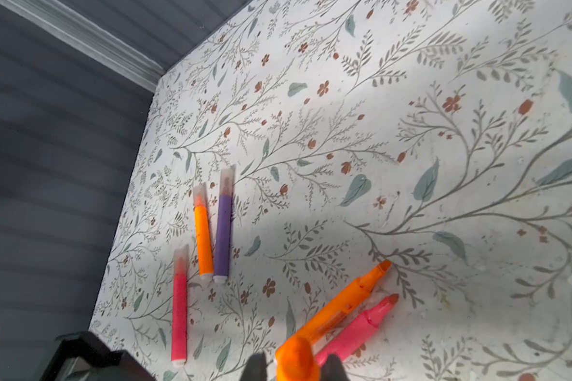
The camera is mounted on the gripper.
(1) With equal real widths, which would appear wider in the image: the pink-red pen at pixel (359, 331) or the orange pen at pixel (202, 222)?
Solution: the pink-red pen
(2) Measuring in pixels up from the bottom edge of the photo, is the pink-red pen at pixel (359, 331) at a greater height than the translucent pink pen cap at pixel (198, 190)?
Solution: no
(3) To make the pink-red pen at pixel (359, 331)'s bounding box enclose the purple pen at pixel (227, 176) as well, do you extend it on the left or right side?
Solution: left
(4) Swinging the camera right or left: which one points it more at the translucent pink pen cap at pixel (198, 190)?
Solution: left
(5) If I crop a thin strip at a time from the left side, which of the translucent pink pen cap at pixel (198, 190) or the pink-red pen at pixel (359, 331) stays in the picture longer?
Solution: the pink-red pen
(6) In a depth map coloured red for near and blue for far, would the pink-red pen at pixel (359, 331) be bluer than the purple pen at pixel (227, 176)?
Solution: no
